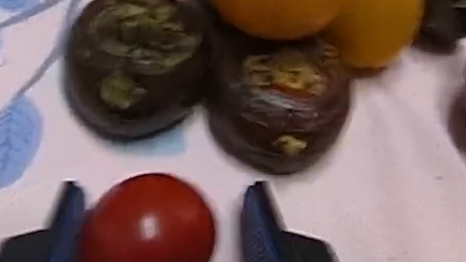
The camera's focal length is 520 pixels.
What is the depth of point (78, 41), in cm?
13.7
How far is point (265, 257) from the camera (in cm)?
9.5
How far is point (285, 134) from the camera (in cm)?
12.5
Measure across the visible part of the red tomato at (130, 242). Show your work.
True span ≈ 2.9 cm
Opposite edges: (80, 242), (215, 242)
Span in pixels = 215 − 80 = 135 px
